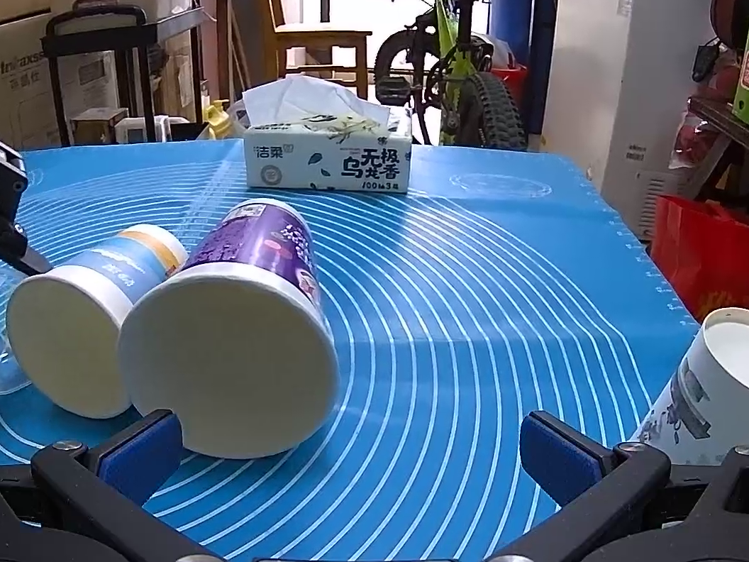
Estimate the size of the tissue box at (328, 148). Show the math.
Actual size ≈ 13.1 cm
Opposite edges: (244, 145), (411, 151)
Size in the image = √((411 - 244)² + (151 - 145)²) = 167 px
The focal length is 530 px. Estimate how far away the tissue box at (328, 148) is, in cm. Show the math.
Distance from the camera = focal length × actual size / size in the image = 530 × 13.1 / 167 = 41.6 cm
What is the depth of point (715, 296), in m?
0.790
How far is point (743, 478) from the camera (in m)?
0.073
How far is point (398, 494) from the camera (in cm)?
18.7
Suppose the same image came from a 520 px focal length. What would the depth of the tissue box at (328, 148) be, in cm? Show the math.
Distance from the camera = focal length × actual size / size in the image = 520 × 13.1 / 167 = 40.8 cm
